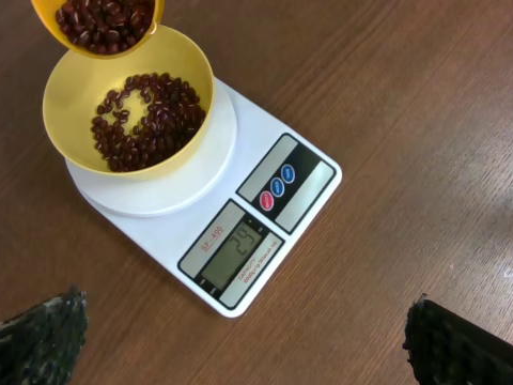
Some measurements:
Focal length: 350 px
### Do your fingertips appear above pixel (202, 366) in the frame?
yes

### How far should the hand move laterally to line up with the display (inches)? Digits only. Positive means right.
-0.4

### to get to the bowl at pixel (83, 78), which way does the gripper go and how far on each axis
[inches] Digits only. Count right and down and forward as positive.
-5.0, -1.4, +8.0

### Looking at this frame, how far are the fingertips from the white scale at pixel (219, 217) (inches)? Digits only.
7.2

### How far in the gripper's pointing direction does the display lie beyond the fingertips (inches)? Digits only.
6.1

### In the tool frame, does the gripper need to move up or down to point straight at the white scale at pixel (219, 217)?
down

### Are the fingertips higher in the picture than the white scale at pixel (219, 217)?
no

